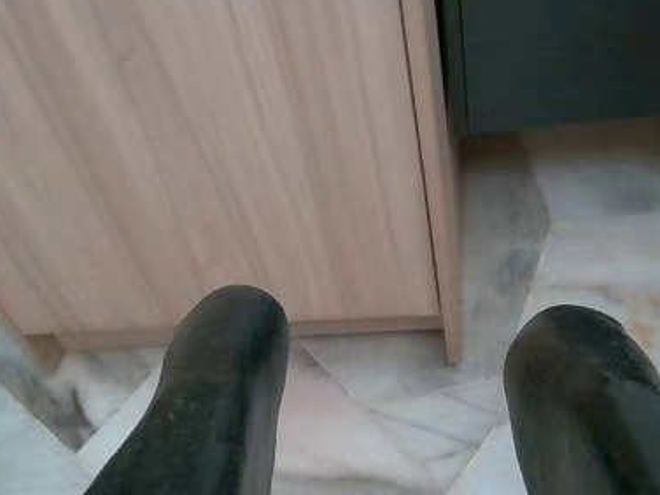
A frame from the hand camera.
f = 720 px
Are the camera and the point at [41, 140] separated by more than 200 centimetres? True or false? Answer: False
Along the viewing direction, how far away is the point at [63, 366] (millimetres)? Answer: 1006 millimetres
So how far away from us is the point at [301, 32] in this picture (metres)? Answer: 0.611 metres
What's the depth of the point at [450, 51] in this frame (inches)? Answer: 30.9 inches
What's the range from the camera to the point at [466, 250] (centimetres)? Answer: 103.2 centimetres
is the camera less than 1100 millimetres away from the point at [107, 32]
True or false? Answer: True
